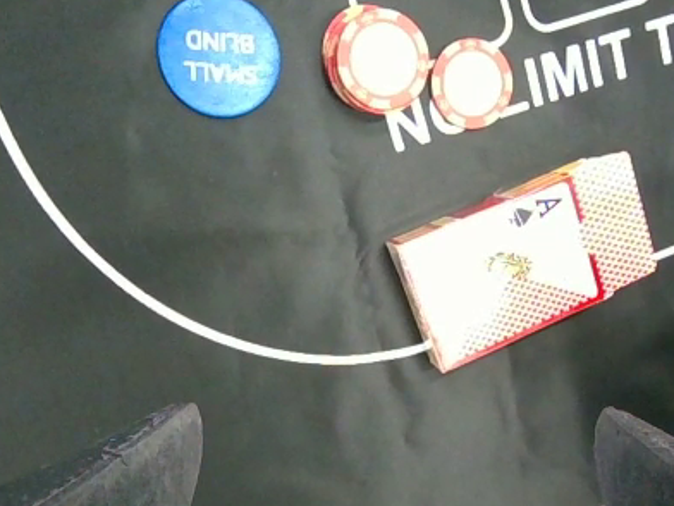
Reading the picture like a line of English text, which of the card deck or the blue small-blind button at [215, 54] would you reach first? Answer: The blue small-blind button.
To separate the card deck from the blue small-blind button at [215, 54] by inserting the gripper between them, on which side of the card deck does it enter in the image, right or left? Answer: Left.
